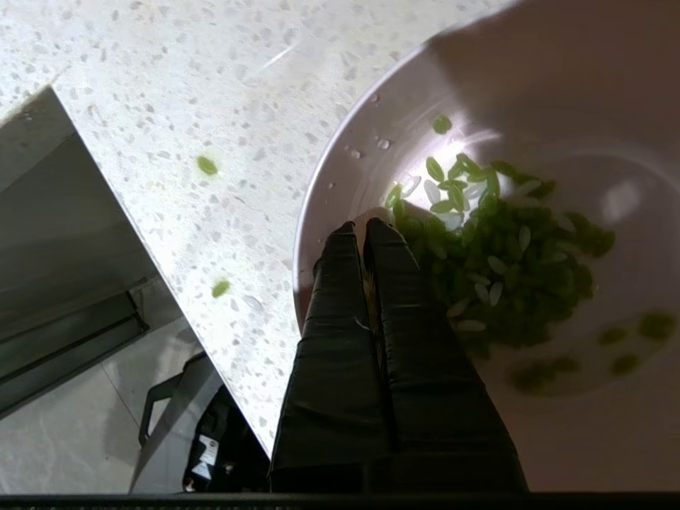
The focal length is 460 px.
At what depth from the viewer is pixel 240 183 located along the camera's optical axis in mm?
157

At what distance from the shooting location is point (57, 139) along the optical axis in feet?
0.675

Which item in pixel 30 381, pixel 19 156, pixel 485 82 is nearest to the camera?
pixel 485 82

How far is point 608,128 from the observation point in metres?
0.143

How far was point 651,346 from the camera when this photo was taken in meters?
0.155

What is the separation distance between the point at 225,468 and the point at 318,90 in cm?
89.0

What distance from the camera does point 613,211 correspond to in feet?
0.498

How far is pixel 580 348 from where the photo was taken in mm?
158

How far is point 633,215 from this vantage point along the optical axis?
0.494 ft

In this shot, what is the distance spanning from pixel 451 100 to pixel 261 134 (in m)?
0.062

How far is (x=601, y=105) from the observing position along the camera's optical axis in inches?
5.46

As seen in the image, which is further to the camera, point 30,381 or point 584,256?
point 30,381

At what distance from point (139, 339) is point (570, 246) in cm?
109.7

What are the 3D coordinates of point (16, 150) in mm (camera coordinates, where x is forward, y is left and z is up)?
(198, 143, 46)

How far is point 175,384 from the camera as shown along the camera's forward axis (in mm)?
869

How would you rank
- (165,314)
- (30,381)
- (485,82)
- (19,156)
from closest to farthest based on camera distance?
(485,82) → (19,156) → (30,381) → (165,314)

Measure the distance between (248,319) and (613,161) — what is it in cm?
13.3

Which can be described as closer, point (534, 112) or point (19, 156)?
point (534, 112)

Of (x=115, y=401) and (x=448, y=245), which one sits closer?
(x=448, y=245)

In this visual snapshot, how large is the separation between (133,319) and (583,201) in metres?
1.068

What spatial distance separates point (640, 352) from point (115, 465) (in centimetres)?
126.4

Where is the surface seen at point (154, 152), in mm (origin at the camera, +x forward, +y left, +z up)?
(163, 67, 37)

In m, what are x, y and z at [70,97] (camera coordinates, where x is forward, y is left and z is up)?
(0.167, 0.100, 0.058)
